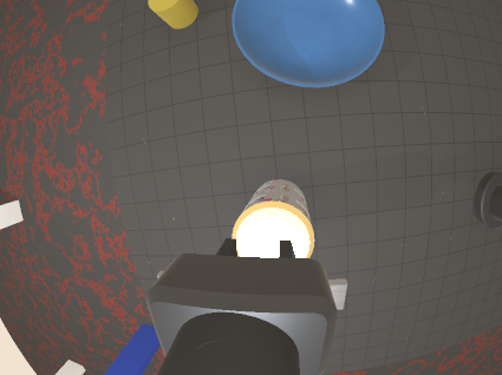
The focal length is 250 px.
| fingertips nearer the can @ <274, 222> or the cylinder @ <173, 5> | The can |
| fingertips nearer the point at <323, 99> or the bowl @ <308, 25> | The point at <323, 99> |
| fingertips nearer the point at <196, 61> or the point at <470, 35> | The point at <196, 61> |
